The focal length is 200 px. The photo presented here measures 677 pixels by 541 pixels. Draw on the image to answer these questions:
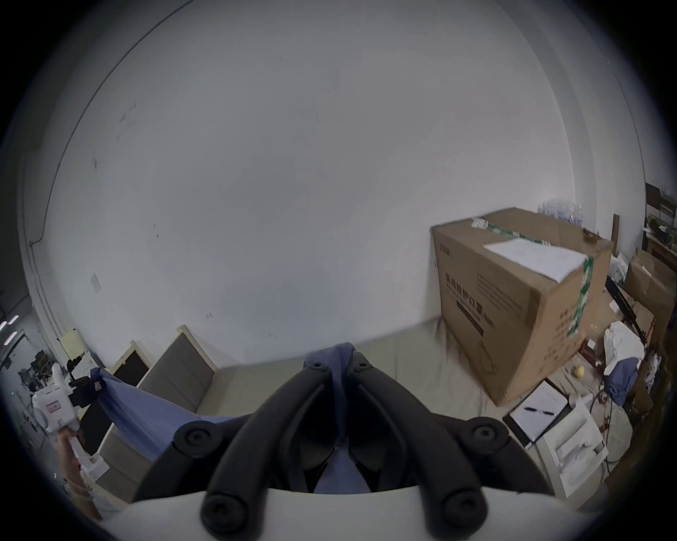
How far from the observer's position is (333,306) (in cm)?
97.0

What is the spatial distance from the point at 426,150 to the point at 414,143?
0.199 feet

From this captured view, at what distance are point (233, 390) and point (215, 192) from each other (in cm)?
105.3

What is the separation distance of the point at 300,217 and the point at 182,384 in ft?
3.790

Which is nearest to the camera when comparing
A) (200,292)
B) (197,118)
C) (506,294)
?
(506,294)

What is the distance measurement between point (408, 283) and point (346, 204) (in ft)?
1.543

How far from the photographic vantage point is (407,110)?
626 millimetres

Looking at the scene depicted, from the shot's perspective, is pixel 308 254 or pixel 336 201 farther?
pixel 308 254

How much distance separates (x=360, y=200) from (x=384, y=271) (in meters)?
0.337

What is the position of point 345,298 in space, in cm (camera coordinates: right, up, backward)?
(3.6, -13.2, -95.5)

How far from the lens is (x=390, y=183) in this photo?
0.759 meters

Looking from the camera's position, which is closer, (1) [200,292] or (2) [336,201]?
(2) [336,201]

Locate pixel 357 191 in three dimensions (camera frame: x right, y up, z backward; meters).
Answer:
(0.079, 0.324, -0.773)

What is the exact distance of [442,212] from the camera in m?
0.799

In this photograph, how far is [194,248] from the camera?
843 mm

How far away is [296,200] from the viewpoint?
784 millimetres

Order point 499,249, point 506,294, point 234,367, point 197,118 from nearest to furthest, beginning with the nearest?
point 506,294
point 499,249
point 197,118
point 234,367

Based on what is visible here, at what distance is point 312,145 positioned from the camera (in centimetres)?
69.8

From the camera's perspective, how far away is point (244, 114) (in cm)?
62.3

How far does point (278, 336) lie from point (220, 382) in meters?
0.546

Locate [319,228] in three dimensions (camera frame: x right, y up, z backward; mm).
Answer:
(-76, 178, -831)

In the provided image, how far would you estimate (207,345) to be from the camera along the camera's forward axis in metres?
1.080

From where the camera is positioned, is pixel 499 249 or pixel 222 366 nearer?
pixel 499 249
